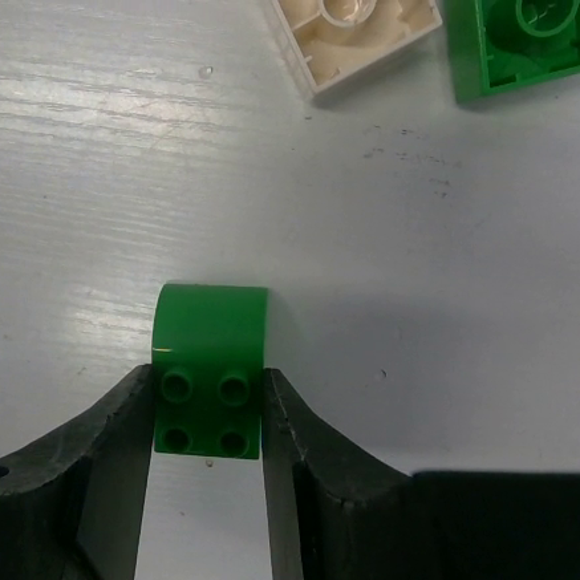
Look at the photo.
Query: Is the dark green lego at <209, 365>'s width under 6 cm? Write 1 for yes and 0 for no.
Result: 1
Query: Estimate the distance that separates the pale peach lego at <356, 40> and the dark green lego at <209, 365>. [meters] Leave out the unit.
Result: 0.085
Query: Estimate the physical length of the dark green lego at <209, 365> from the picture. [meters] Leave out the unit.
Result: 0.046
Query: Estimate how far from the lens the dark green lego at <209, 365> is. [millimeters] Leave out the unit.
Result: 135
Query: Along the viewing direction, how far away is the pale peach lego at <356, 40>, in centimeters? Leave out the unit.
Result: 12.0
